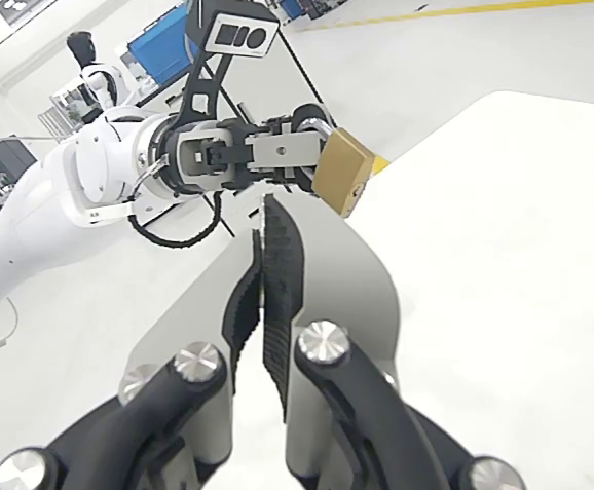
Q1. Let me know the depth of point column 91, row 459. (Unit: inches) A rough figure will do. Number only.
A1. 3

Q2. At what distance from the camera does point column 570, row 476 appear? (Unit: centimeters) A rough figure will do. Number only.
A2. 30

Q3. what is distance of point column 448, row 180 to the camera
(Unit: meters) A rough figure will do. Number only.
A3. 0.61

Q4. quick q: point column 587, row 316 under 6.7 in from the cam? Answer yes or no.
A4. no

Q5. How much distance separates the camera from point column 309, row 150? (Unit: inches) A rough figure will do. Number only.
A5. 14

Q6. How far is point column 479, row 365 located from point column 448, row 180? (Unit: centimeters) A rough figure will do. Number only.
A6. 28

